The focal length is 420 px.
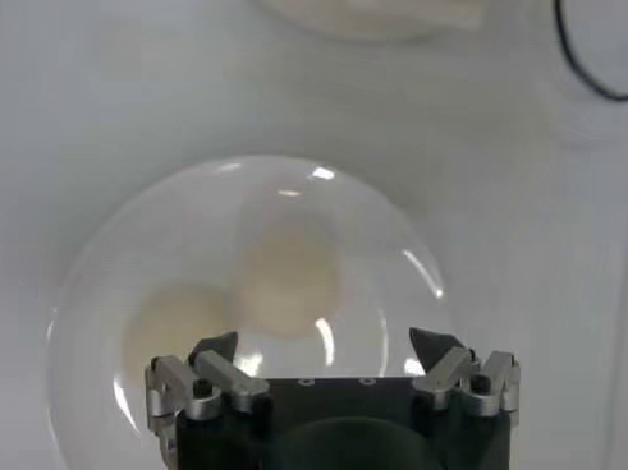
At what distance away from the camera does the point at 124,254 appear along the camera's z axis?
30.2 centimetres

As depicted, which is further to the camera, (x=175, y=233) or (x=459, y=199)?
(x=459, y=199)

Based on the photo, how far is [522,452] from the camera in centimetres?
40.7

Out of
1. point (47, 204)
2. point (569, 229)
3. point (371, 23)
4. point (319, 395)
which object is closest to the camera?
point (319, 395)

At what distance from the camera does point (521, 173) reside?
0.39 m

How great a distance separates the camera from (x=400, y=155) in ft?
1.19

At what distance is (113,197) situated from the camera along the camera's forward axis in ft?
1.00

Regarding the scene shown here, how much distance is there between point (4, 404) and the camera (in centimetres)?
29.0

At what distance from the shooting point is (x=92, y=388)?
30.1 cm

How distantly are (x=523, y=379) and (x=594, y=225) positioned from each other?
0.17 meters

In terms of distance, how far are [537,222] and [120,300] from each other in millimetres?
370

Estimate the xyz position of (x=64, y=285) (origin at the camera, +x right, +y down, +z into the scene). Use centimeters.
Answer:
(-17.6, 3.6, 29.1)

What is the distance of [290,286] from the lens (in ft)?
1.11

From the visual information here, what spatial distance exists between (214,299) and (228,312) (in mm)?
15

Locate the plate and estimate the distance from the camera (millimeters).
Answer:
(87, 319), 297 millimeters

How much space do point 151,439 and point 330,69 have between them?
1.058ft

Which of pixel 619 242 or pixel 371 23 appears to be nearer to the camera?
pixel 371 23

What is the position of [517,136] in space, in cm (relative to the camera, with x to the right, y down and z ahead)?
(18.7, -9.1, 39.1)
